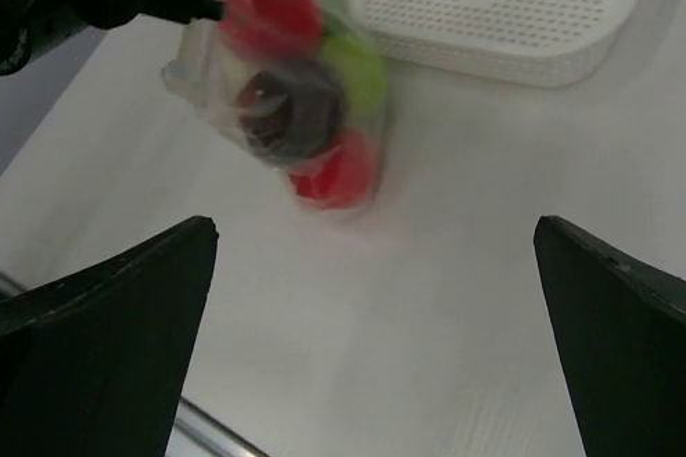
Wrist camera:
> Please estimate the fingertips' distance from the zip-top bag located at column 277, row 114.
247 mm.
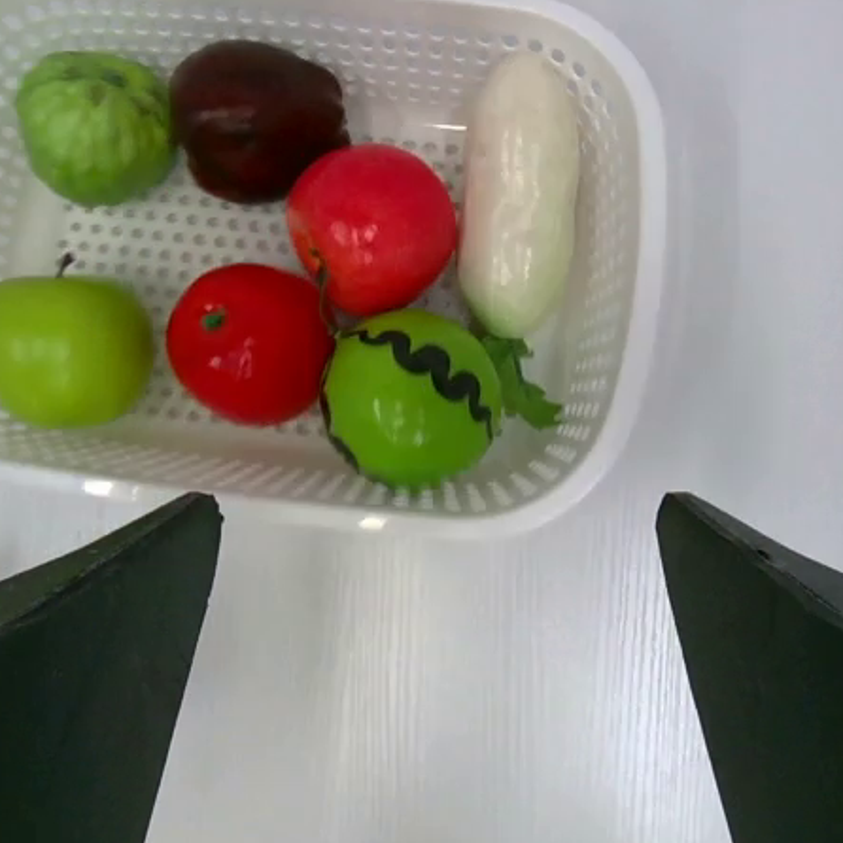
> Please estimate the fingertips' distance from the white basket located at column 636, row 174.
225 mm.
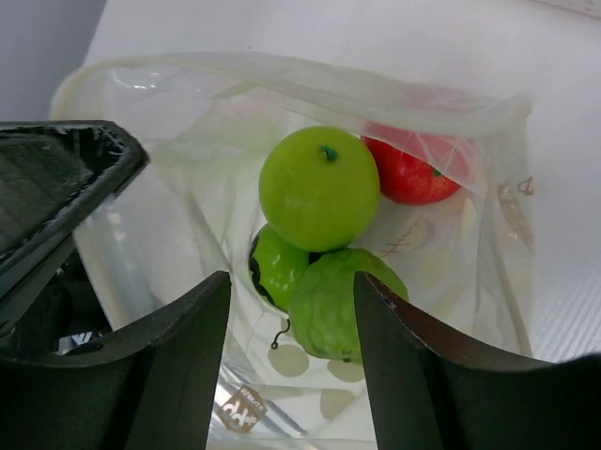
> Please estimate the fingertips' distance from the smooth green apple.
94 mm.
